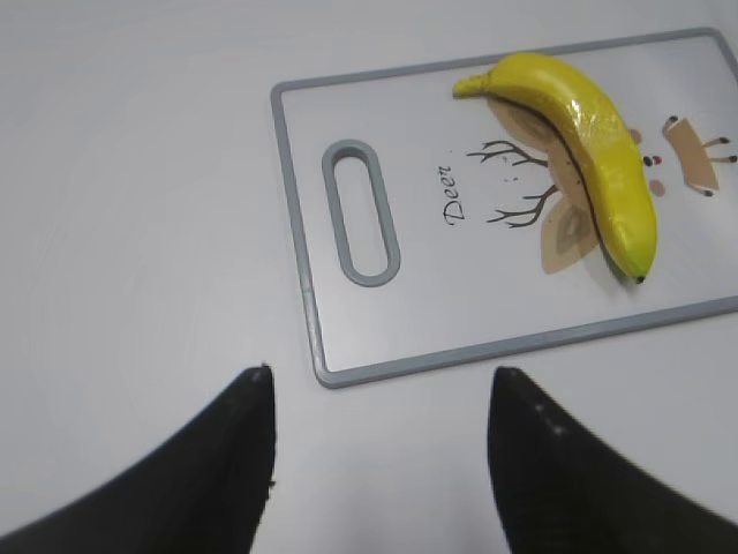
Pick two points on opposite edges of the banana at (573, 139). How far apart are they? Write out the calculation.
True span ≈ 15.5 cm
Edge pixels: (499, 62), (657, 227)
Apparent span = sqrt((657 - 499)^2 + (227 - 62)^2) = 228 px
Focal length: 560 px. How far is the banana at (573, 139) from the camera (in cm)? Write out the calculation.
Distance from the camera = focal length * true span / apparent span = 560 * 15.5 / 228 = 38.1 cm
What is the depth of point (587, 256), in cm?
37.3
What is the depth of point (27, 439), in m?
0.324
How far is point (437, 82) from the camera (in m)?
0.422
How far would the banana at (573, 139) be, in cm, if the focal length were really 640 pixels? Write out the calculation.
Distance from the camera = focal length * true span / apparent span = 640 * 15.5 / 228 = 43.5 cm
